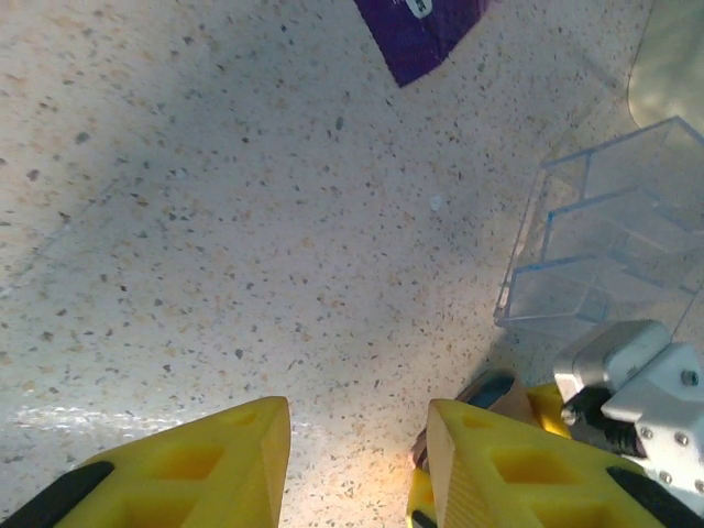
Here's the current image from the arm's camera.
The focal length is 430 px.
[INFO] depth reading for point (519,235) (cm): 24.5
[INFO] deeper of point (339,446) and point (271,256): point (339,446)
[INFO] distance camera to point (537,73) (cm): 23.1
[INFO] point (199,76) camera distance (cm): 15.3
[INFO] depth to point (541,179) (cm): 24.6
[INFO] point (568,479) → point (339,446) length (cm): 16.4
[INFO] 3D distance between point (537,73) and point (199,76) (cm): 17.8
[INFO] point (568,479) z distance from camera (cm): 6.1
